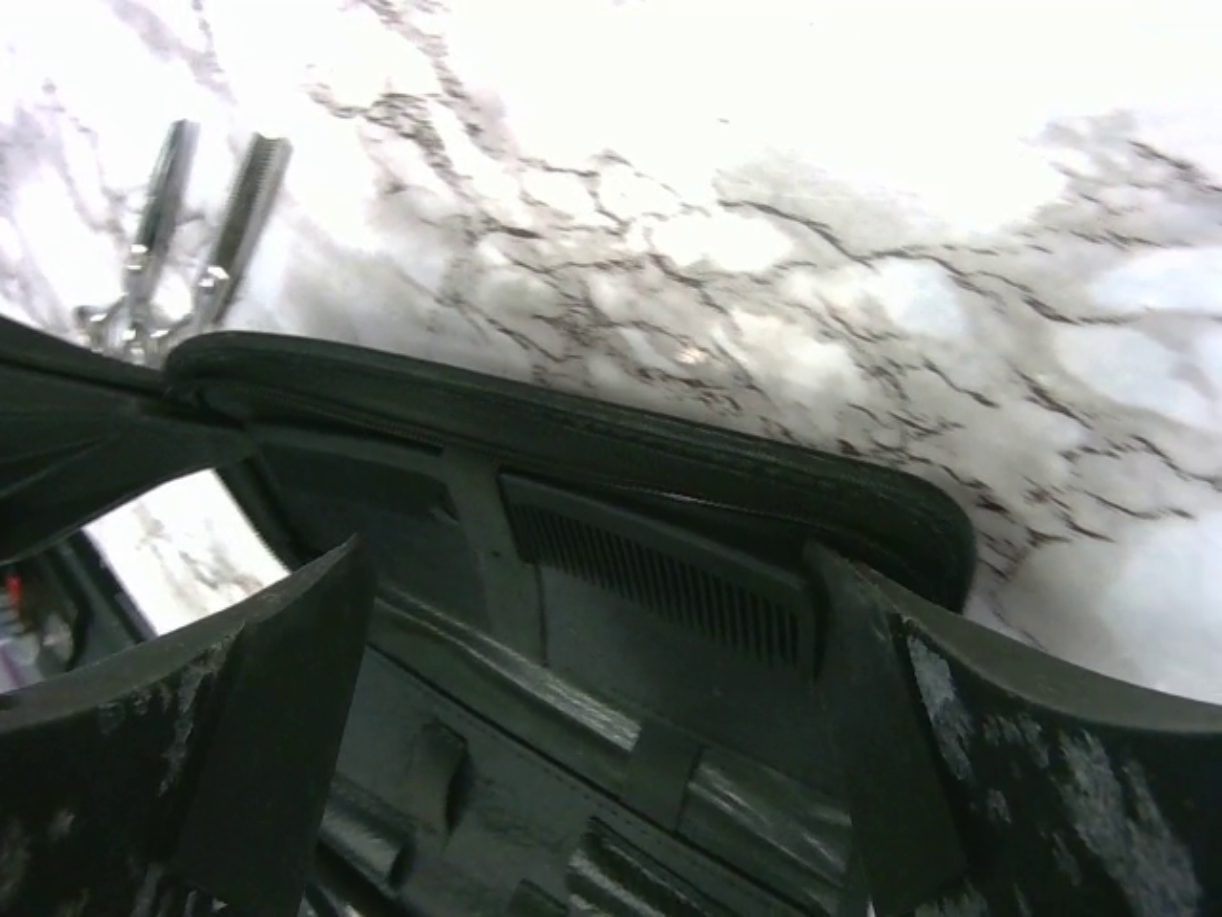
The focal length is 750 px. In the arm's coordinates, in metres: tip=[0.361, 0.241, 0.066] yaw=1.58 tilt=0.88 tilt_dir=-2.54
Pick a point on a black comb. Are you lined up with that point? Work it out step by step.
Black comb: pixel (659, 574)
Where the gripper would land if it went straight down: (642, 536)
Gap right in the image ≈ 0.001 m
Gap up in the image ≈ -0.010 m
Image right, in the arm's axes = (cos(yaw), sin(yaw)) = (cos(1.58), sin(1.58)) = (-0.009, 1.000)
Image up, in the arm's axes = (-sin(yaw), cos(yaw)) = (-1.000, -0.009)
Move = gap right × image right + gap up × image up = 0.001 × (-0.009, 1.000) + (-0.010) × (-1.000, -0.009) = (0.010, 0.001) m
Goal = tip + move = (0.361, 0.241) + (0.010, 0.001) = (0.371, 0.242) m
Length of the move = √(0.010² + 0.001²) = 0.010 m
Lined up (within 0.02 m)? 0.010 < 0.02, so yes
